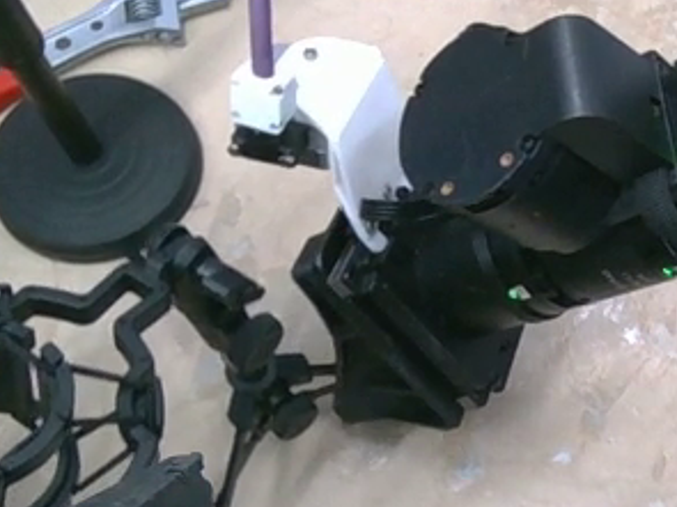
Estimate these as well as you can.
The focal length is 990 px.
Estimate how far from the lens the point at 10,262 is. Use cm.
About 55.7 cm.
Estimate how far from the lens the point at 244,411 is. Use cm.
About 46.8 cm.
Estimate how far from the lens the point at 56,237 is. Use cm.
About 54.5 cm.
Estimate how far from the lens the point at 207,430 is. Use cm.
About 50.5 cm.
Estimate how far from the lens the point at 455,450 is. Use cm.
About 48.6 cm.
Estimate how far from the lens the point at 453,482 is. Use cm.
About 47.9 cm.
